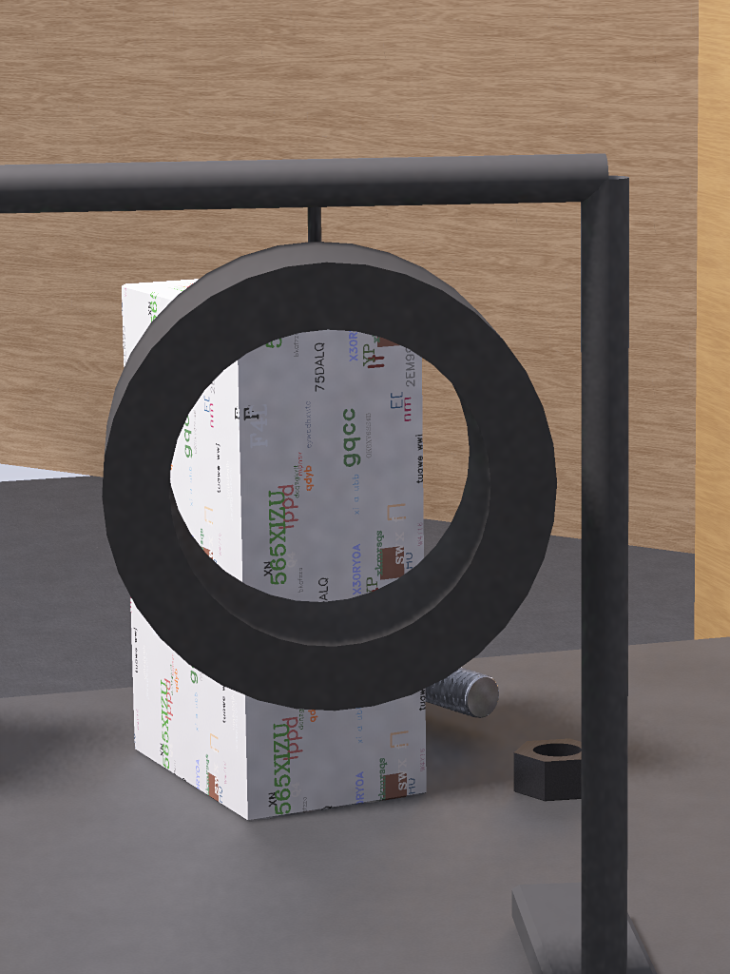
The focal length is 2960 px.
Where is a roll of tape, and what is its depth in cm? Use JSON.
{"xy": [384, 622], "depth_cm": 72.0}
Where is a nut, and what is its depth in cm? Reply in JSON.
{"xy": [548, 769], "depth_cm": 97.3}
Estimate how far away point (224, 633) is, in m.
0.704
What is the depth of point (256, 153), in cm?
522.7
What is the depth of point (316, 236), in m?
0.735
